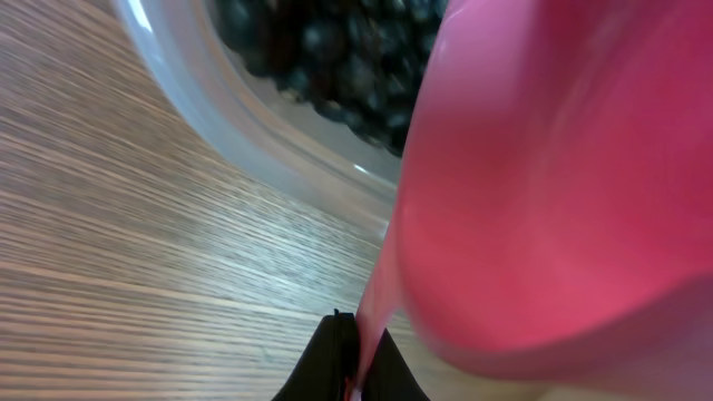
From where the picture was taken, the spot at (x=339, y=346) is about 73 mm away.
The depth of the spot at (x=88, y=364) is 166 mm.
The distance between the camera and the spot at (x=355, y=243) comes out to 182 mm.
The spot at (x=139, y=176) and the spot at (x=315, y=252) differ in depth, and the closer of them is the spot at (x=139, y=176).
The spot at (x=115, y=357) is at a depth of 169 mm.
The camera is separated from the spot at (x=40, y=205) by 119 mm.
